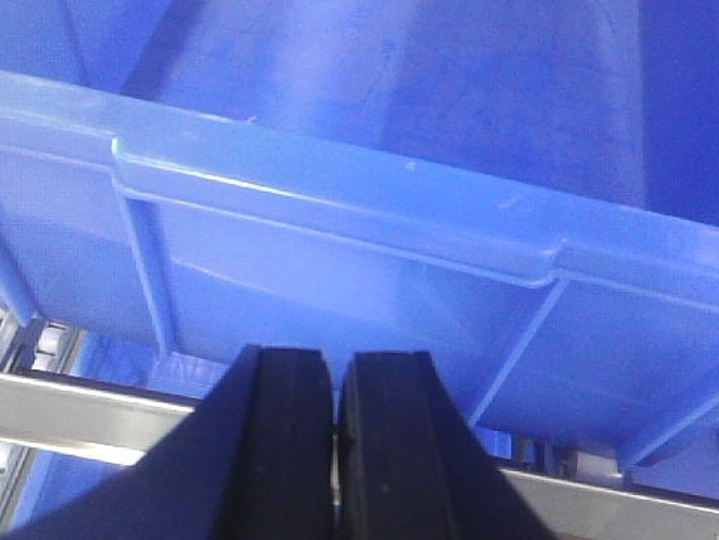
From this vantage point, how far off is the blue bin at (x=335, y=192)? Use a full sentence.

From where the picture was taken, the blue bin at (x=335, y=192) is about 19 cm away.

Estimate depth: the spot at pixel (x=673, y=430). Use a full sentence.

The range from the camera to the spot at pixel (x=673, y=430) is 28 cm.

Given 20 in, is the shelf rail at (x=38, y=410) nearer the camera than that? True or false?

true

